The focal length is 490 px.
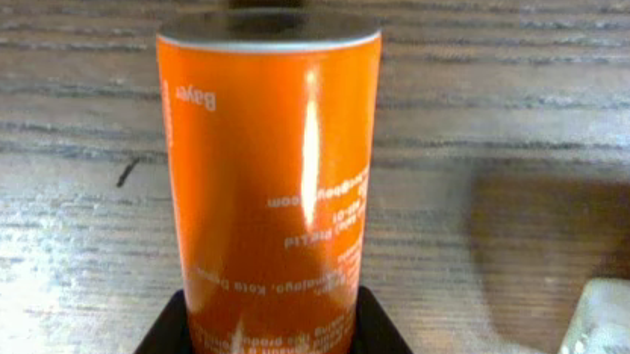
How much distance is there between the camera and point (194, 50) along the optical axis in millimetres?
54

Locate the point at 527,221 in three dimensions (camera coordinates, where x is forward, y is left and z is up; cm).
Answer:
(9.8, -4.1, -0.8)

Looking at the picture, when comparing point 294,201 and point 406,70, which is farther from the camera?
point 406,70

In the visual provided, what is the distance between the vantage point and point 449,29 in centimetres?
8.0

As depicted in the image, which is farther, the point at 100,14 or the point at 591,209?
the point at 591,209

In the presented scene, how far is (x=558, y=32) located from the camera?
8.1cm

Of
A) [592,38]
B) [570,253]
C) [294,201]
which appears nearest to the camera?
[294,201]

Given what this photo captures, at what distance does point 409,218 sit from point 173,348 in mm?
49

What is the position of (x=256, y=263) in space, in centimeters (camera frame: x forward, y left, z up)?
(6.4, 0.8, -1.1)

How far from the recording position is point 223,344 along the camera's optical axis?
7.1 cm

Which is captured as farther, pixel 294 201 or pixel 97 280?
pixel 97 280

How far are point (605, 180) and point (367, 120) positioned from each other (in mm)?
57

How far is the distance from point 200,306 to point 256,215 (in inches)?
0.78

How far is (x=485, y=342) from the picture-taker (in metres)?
0.113

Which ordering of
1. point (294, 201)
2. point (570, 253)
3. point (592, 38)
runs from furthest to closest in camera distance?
point (570, 253)
point (592, 38)
point (294, 201)

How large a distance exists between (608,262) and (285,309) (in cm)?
7.3

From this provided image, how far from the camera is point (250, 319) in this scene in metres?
0.067

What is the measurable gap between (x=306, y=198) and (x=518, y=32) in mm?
48

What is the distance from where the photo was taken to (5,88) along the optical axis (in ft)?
0.264

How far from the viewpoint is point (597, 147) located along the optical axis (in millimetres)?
92

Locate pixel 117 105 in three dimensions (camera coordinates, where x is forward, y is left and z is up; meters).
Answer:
(0.083, 0.035, 0.013)

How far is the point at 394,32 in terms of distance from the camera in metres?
0.080
